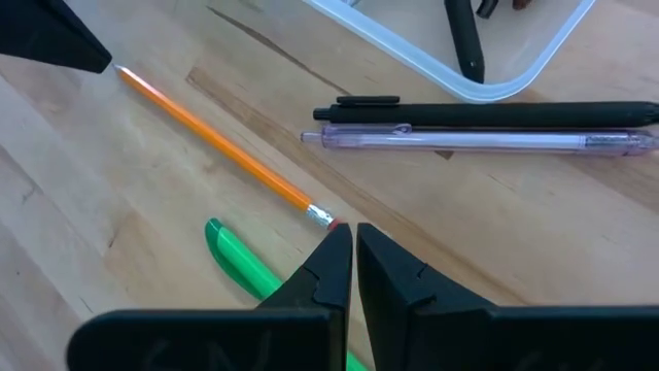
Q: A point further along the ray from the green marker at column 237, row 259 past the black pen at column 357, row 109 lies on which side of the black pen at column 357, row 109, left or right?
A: Right.
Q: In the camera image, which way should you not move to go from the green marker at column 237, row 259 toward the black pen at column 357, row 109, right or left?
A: Left.
